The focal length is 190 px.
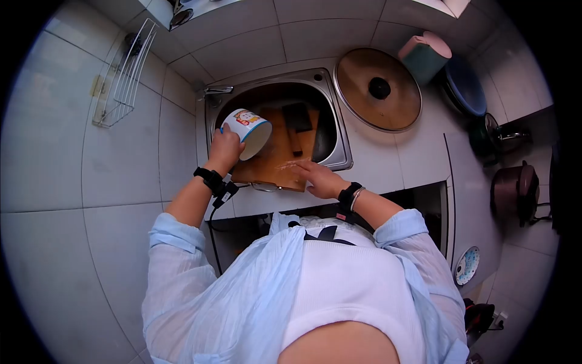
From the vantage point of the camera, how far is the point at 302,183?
550mm

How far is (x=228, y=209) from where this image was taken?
630mm

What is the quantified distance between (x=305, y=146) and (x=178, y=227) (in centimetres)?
46.6

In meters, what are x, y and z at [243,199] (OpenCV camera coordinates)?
(-0.126, 0.041, 0.617)

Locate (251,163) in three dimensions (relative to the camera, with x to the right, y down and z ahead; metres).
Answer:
(-0.097, -0.079, 0.611)

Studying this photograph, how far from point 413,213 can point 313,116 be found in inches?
20.21

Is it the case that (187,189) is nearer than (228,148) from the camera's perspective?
Yes

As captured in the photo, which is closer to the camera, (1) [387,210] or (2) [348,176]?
(1) [387,210]

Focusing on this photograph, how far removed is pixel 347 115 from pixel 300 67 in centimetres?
26.0

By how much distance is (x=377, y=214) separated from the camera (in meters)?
0.33

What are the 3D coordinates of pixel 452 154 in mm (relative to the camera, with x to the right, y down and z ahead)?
(667, -125, 481)

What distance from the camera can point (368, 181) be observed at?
0.56m

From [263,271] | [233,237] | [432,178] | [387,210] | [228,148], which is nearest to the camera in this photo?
[263,271]

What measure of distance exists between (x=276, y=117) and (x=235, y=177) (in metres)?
0.28

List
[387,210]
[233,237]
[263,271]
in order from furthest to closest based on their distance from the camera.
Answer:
[233,237], [387,210], [263,271]

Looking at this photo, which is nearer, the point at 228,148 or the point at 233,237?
the point at 228,148

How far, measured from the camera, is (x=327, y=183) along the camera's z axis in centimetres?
43.3

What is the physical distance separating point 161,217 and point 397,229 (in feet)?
1.40

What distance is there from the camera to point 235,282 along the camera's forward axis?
20.3cm

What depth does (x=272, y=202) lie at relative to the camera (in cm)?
59.0

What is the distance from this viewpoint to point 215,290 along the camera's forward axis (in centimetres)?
19.2

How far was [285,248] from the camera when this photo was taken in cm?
24.3

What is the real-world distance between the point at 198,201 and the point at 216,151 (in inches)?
4.80
